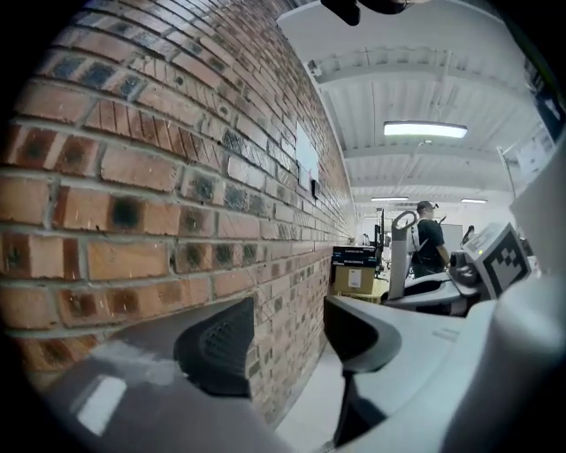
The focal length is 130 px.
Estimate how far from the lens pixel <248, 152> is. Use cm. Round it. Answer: 29 centimeters.
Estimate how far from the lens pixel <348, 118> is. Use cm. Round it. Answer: 150 centimeters.
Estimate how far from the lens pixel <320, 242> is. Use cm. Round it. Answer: 79 centimeters.
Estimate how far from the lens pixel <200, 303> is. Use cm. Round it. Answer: 19 centimeters.
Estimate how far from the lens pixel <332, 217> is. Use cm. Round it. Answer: 107 centimeters.
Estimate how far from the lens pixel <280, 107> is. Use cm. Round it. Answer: 40 centimeters.
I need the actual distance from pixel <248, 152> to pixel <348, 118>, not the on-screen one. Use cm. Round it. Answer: 213 centimeters.
